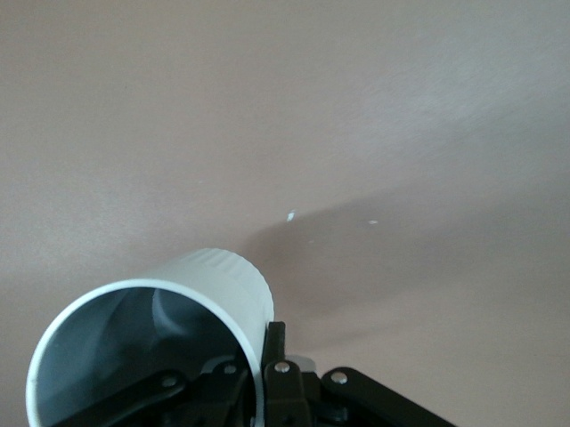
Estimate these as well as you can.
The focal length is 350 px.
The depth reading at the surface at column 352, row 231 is 25 cm.
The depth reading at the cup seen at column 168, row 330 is 20 cm.
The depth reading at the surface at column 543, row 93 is 23 cm.
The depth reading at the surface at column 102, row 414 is 9 cm.
